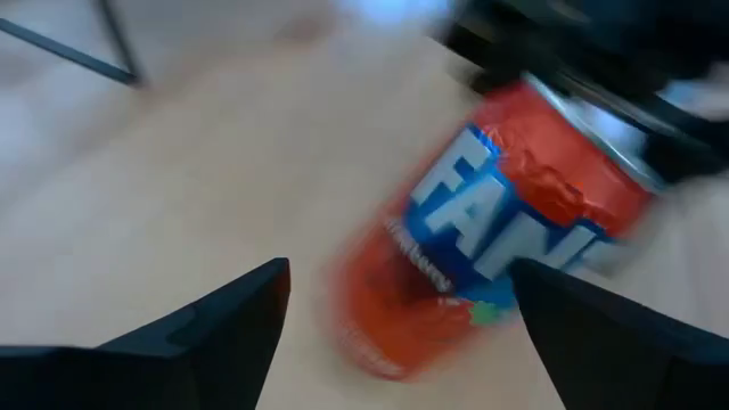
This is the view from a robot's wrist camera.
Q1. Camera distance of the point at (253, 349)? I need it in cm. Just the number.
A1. 8

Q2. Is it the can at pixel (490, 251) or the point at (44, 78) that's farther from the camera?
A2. point at (44, 78)

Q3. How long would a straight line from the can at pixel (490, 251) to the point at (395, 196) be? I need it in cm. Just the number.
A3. 13

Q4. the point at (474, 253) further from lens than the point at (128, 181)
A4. No.

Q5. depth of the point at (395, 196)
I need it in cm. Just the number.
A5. 24

